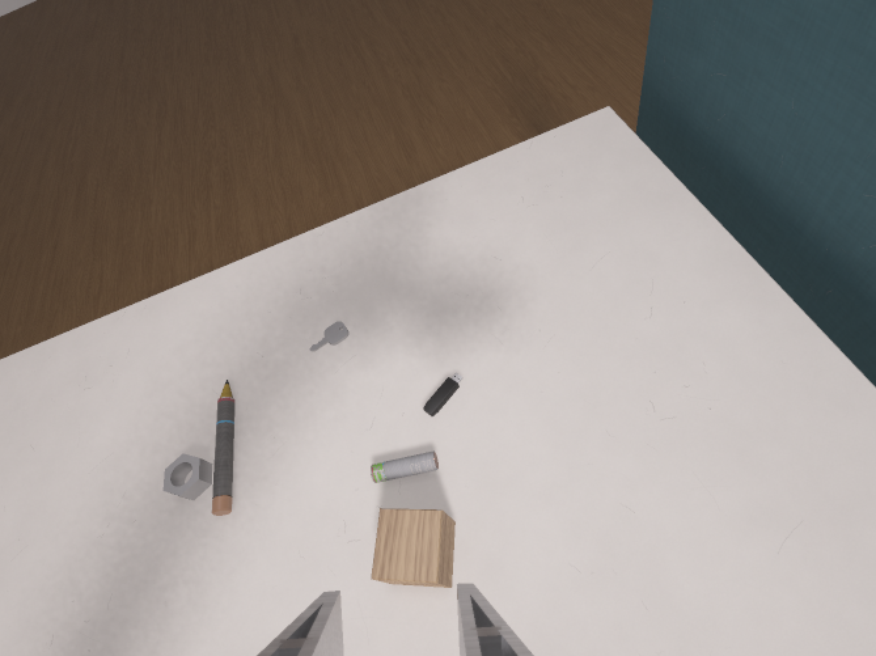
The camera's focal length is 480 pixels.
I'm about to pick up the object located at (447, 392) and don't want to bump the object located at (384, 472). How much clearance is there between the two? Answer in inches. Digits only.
1.2
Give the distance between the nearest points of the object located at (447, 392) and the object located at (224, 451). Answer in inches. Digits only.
6.6
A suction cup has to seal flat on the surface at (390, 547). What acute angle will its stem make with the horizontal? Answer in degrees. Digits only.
90
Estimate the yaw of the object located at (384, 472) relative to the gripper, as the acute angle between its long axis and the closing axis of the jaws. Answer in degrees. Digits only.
5
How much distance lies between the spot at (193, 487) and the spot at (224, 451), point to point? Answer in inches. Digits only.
1.4
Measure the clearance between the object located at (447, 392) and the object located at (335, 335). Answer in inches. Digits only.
4.3
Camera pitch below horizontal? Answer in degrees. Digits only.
54
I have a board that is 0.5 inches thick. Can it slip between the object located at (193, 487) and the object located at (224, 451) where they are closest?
No
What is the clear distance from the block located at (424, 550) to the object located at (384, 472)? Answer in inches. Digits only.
1.1
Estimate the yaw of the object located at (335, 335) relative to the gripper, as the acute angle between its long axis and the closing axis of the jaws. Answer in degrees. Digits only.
29
